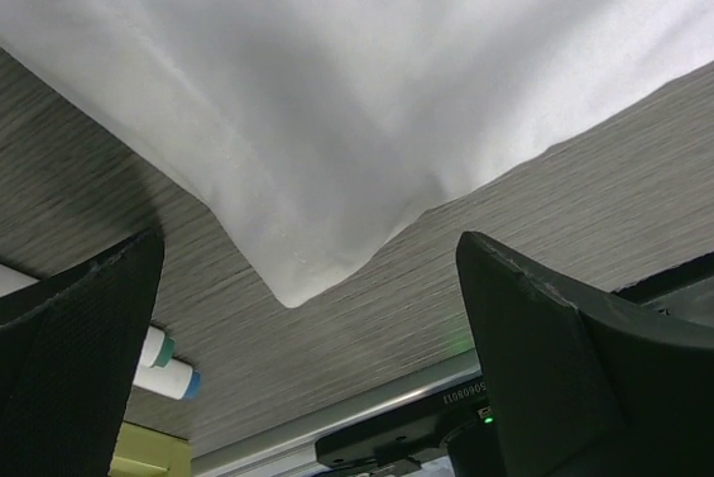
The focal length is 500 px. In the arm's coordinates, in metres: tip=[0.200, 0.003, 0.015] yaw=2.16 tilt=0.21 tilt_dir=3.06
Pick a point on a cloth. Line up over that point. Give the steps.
Cloth: at (332, 49)
Spot straight below the gripper: (313, 236)
Error right in the picture ≈ 0.005 m
Error up in the picture ≈ 0.058 m
Picture right, in the arm's axes = (cos(yaw), sin(yaw)) = (cos(2.16), sin(2.16)) = (-0.556, 0.831)
Picture up, in the arm's axes = (-sin(yaw), cos(yaw)) = (-0.831, -0.556)
Move = error right * picture right + error up * picture up = 0.005 * (-0.556, 0.831) + 0.058 * (-0.831, -0.556) = (-0.051, -0.028) m
Target = tip + move = (0.200, 0.003) + (-0.051, -0.028) = (0.149, -0.025) m
Distance to move = sqrt((-0.051)^2 + (-0.028)^2) = 0.058 m
Lined up before the move (within 0.02 m)? 0.058 >= 0.02, so no
